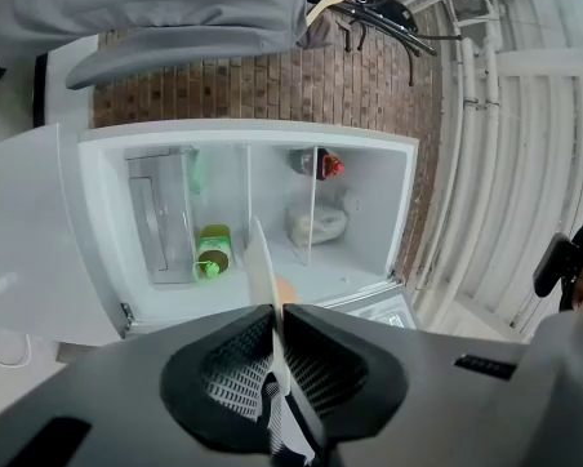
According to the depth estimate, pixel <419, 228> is 153.4 cm from the camera.
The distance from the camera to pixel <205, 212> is 75.6 cm.
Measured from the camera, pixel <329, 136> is 38.3 cm away.
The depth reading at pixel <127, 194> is 36.6 cm.
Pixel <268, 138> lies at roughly 34.7 cm from the camera.
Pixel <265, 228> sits 88.3 cm from the camera.
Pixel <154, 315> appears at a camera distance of 42.0 cm.
